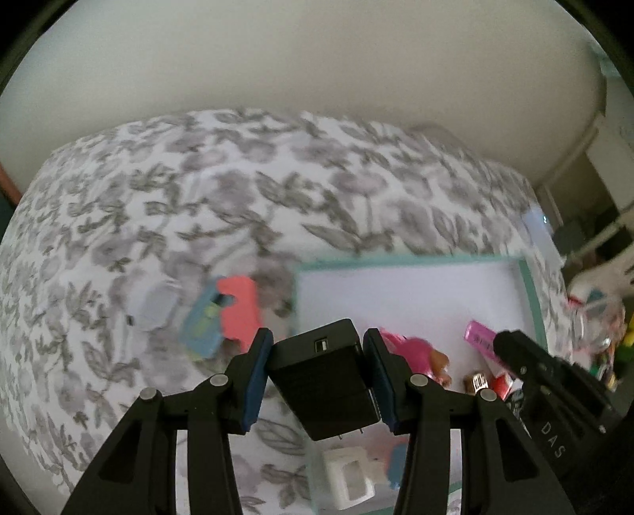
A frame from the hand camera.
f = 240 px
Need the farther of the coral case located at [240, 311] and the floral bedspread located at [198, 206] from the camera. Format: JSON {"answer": "floral bedspread"}
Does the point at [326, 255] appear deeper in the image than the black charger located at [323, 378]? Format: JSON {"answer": true}
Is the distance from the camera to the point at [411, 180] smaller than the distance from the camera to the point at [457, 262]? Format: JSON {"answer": false}
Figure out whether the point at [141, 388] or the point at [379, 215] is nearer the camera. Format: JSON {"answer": "point at [141, 388]"}
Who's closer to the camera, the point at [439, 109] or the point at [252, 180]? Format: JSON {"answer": "point at [252, 180]"}
